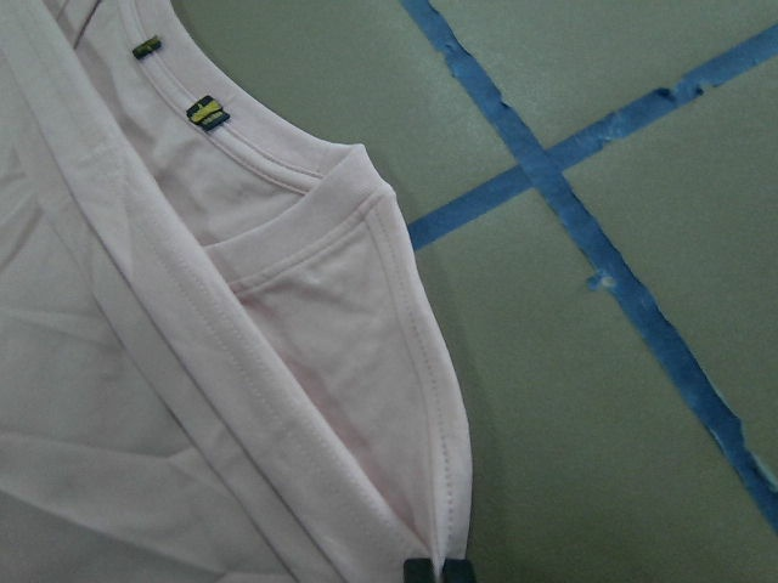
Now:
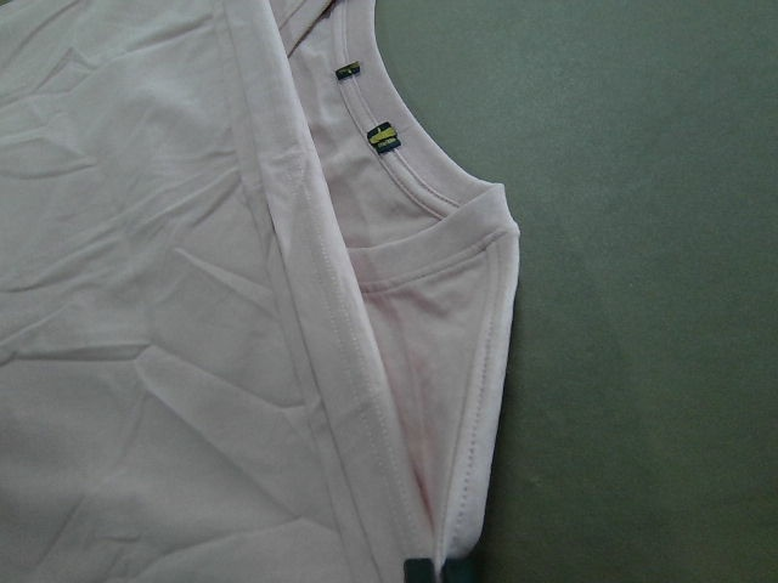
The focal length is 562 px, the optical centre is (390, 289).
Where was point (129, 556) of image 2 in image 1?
out of view
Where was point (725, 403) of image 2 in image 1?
out of view
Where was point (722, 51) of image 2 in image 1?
out of view
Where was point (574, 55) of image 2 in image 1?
out of view
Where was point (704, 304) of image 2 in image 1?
out of view
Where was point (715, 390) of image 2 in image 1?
out of view
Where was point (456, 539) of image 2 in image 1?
moved
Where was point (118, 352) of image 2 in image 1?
out of view
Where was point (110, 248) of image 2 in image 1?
out of view
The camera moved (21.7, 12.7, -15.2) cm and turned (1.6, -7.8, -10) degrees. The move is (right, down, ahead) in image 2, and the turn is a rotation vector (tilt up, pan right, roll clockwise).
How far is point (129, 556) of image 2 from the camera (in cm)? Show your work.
Match in image 1: out of view, so can't triangulate
Depth: about 21.6 cm
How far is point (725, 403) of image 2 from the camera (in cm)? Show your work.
Match in image 1: out of view, so can't triangulate
Depth: about 18.6 cm
